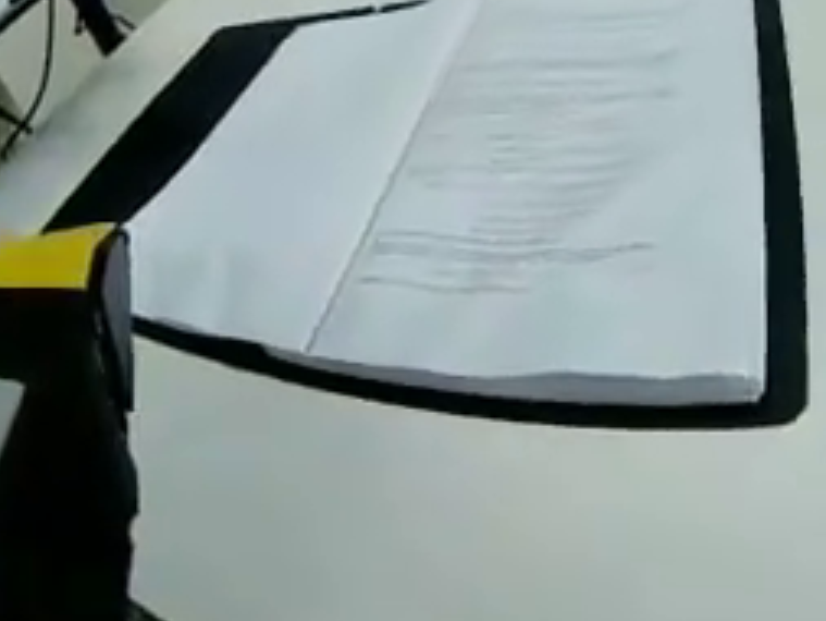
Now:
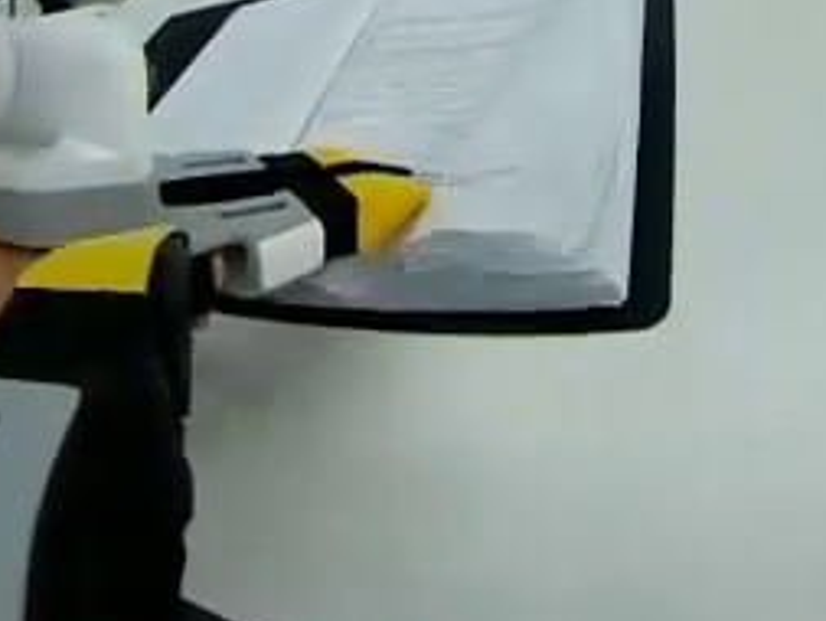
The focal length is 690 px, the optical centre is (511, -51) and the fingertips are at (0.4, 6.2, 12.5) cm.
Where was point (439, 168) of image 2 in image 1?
[547, 239]
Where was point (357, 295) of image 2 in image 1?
[471, 379]
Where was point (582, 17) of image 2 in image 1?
[691, 77]
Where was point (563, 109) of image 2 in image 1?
[679, 181]
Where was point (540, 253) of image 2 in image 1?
[667, 342]
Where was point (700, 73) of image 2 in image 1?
[820, 145]
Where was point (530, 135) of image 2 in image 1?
[646, 209]
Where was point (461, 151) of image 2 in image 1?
[571, 222]
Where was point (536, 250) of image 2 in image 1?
[663, 339]
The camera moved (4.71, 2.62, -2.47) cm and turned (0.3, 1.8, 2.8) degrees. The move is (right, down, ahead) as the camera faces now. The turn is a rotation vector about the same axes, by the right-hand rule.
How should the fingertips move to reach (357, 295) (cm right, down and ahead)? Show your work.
In image 1: (471, 379)
Lens distortion: too large to triangulate
Depth by eye ≈ 24.7 cm
Right of the camera ≈ -6.2 cm
Down from the camera ≈ 13.9 cm
From the fingertips = (right, down, depth) - fingertips = (-6.2, 13.9, 24.7) - (0.4, 6.2, 12.5) = (-6.6, 7.7, 12.2) cm
Between the fingers? no
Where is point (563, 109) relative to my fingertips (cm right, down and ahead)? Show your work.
In image 1: (679, 181)
Lens distortion: too large to triangulate
Depth by eye ≈ 31.1 cm
Right of the camera ≈ 2.4 cm
Down from the camera ≈ 7.4 cm
From the fingertips = (right, down, depth) - fingertips = (2.4, 7.4, 31.1) - (0.4, 6.2, 12.5) = (2.0, 1.2, 18.6) cm
Between the fingers? no
